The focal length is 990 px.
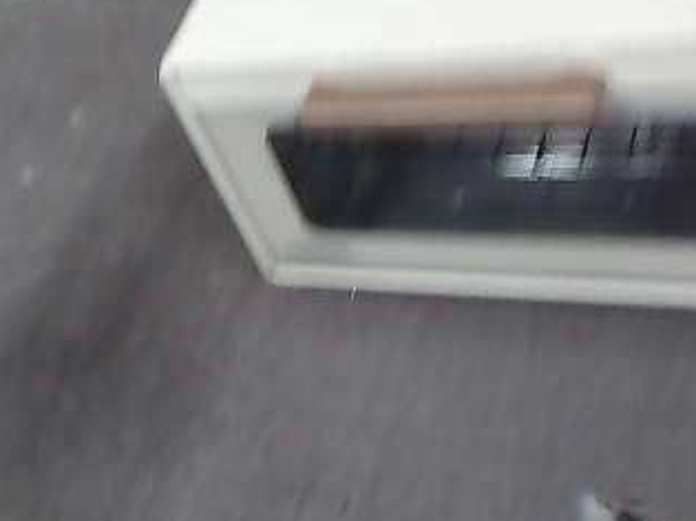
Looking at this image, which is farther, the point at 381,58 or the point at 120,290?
the point at 120,290

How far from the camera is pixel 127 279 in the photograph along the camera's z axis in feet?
2.29

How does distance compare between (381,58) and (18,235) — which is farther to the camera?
(18,235)

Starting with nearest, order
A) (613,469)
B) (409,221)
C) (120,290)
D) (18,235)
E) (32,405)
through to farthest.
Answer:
(613,469) → (409,221) → (32,405) → (120,290) → (18,235)

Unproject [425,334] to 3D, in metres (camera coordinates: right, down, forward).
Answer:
(0.046, 0.045, 0.601)

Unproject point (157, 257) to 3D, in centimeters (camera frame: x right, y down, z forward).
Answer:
(-13.5, -0.3, 70.4)

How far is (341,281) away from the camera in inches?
24.11

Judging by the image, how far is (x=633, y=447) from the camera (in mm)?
522

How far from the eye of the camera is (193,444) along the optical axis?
590 millimetres

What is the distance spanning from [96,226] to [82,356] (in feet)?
0.40

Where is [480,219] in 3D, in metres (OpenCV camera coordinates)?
(0.070, -0.021, 0.539)

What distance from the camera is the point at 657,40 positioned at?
412 millimetres

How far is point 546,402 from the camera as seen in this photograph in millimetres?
551

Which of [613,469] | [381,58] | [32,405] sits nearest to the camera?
[381,58]

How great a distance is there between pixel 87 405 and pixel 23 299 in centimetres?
12.3

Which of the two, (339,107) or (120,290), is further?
(120,290)

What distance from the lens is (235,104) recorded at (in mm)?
503

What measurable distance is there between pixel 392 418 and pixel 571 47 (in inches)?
9.33

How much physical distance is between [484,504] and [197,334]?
226 millimetres

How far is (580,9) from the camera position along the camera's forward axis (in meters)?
0.43

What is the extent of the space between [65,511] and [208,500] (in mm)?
94

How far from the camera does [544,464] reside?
528 millimetres

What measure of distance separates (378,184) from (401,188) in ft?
0.04
